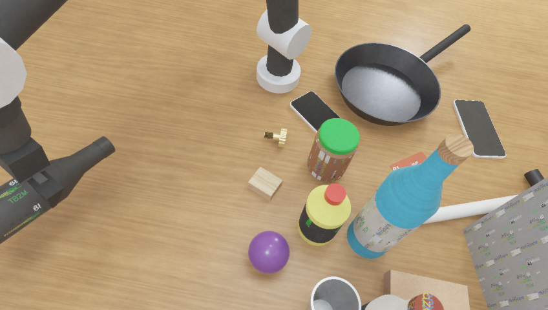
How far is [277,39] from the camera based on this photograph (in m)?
0.666

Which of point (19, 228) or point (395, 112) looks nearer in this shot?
point (19, 228)

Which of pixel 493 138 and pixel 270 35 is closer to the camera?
pixel 270 35

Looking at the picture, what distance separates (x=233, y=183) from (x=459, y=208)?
0.420m

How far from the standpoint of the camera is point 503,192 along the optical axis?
69.6 centimetres

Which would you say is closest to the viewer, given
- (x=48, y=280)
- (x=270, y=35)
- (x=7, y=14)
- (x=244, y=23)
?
(x=7, y=14)

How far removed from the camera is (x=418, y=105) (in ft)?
2.605

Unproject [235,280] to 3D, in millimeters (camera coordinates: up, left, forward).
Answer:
(-203, 62, 560)

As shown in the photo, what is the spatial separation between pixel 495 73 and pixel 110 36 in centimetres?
96.0

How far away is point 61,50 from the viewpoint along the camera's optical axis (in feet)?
2.583

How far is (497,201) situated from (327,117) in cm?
36.2

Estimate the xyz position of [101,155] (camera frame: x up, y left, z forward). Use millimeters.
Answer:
(-1, 259, 523)

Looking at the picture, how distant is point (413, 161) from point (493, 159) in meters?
0.181

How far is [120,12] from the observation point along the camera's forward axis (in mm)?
874

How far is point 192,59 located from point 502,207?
684 millimetres

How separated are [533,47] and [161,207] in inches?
41.25

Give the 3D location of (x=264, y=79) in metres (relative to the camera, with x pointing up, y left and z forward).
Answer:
(0.164, 0.020, 0.755)

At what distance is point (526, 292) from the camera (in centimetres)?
49.6

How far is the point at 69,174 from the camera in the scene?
1.579 feet

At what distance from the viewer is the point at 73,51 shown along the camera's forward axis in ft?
2.588

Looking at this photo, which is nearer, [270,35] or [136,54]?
[270,35]

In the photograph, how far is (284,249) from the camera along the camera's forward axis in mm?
534

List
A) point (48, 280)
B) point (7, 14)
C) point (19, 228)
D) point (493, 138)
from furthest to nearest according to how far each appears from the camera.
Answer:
point (493, 138) > point (48, 280) > point (19, 228) > point (7, 14)
